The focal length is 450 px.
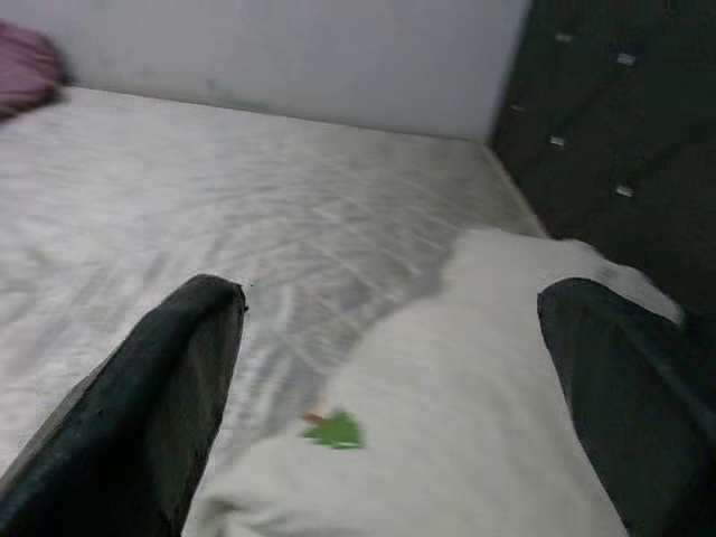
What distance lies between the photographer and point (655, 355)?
6.8cm

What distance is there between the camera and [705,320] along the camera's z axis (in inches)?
21.78

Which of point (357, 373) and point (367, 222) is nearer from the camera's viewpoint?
point (357, 373)

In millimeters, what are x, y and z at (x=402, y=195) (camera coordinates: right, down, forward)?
(102, -161, 1007)

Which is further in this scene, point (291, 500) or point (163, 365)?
point (291, 500)

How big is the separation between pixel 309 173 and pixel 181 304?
98.7 cm

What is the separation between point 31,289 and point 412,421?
1.848 feet

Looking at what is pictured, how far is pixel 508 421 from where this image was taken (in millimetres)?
348

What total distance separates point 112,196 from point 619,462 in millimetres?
938

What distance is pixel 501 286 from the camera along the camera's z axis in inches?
19.60

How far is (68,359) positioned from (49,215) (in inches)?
14.43

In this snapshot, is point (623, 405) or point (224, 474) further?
point (224, 474)

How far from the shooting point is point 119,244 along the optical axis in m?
0.730

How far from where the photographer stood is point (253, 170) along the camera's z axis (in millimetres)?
1012

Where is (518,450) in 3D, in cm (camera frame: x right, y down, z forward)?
(11.8, 13.3, 33.0)

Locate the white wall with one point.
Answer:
[291,55]

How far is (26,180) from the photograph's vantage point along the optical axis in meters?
0.856

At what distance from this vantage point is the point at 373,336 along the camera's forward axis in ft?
1.545
